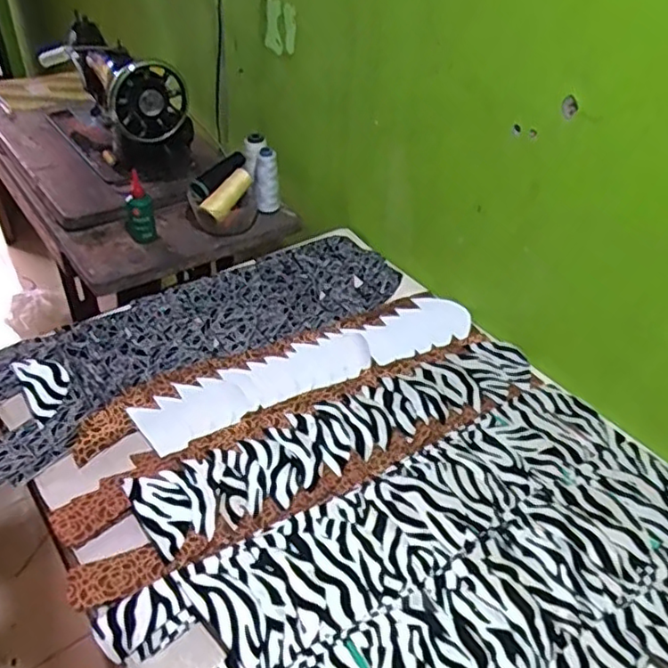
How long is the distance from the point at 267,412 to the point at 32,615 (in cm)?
95.7

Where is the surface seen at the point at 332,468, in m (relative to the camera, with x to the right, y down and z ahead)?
(-0.002, 0.153, 0.715)

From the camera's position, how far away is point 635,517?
26.51 inches

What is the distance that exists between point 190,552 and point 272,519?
0.290 ft

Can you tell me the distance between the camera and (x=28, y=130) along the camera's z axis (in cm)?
140.2

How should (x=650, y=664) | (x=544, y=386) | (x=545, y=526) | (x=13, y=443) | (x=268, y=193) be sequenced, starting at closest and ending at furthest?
1. (x=650, y=664)
2. (x=545, y=526)
3. (x=13, y=443)
4. (x=544, y=386)
5. (x=268, y=193)

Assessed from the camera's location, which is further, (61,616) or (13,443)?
(61,616)

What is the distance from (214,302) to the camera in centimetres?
93.1

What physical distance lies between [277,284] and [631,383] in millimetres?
512

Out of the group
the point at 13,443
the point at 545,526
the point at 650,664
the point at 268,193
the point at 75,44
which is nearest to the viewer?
the point at 650,664

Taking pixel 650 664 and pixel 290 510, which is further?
pixel 290 510

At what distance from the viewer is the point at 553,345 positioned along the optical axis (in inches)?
32.37

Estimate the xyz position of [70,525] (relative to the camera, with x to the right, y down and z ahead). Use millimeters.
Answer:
(-272, 198, 651)

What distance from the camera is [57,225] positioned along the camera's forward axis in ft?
3.551

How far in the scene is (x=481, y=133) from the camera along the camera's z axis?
81.0 centimetres

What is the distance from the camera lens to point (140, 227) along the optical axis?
1.056 meters

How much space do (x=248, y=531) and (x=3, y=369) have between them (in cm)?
39.3

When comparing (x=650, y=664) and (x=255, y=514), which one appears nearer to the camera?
(x=650, y=664)

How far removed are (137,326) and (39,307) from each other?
1.204 m

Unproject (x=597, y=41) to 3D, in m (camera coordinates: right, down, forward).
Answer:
(0.267, -0.297, 0.640)

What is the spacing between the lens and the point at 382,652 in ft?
1.812

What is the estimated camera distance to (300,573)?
0.609 metres

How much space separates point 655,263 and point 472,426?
0.275 metres
